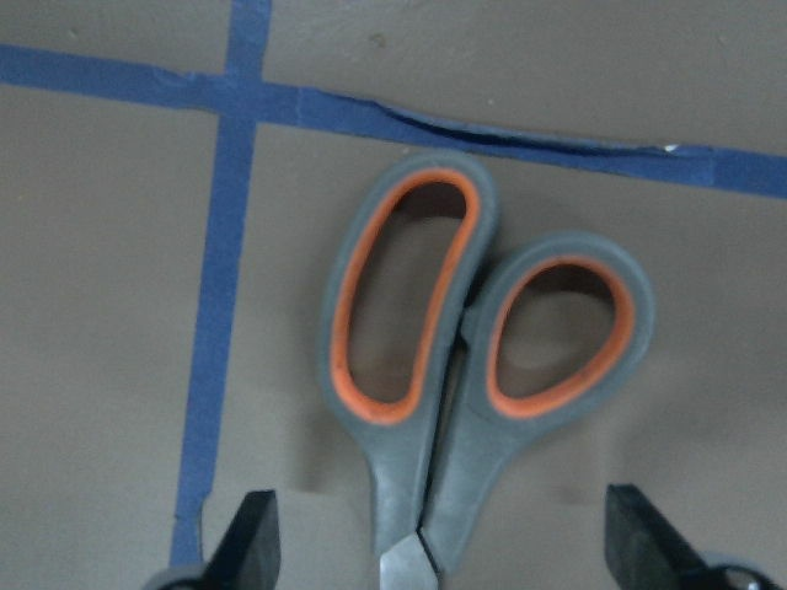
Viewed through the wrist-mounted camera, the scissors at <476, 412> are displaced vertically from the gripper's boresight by 3.1 centimetres up.
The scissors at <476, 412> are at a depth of 14.1 centimetres.
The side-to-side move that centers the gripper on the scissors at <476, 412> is 0.8 centimetres to the right.
